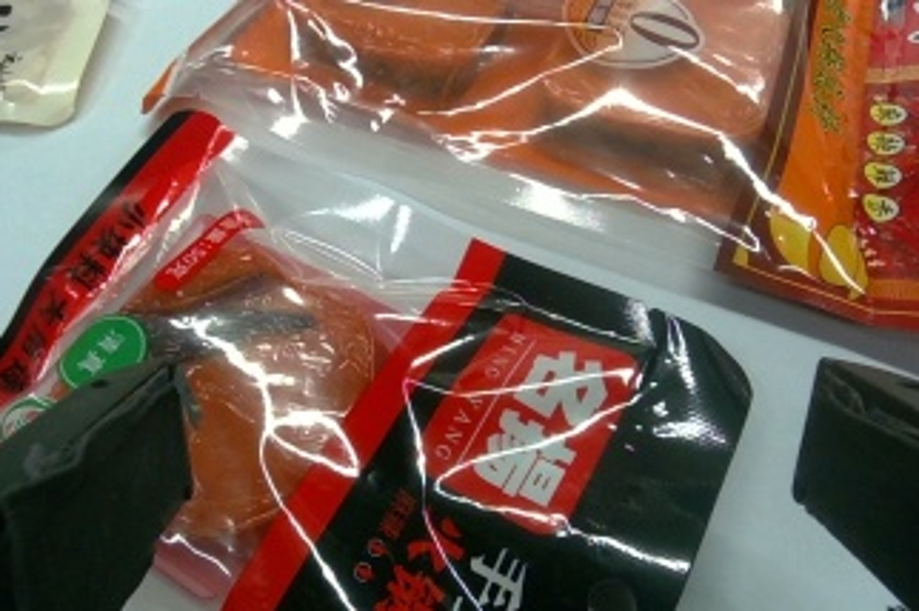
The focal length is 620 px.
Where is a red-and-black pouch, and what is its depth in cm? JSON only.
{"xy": [475, 555], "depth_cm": 10.8}
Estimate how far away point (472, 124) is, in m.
0.171
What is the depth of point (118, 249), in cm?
14.4
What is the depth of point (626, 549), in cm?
10.8
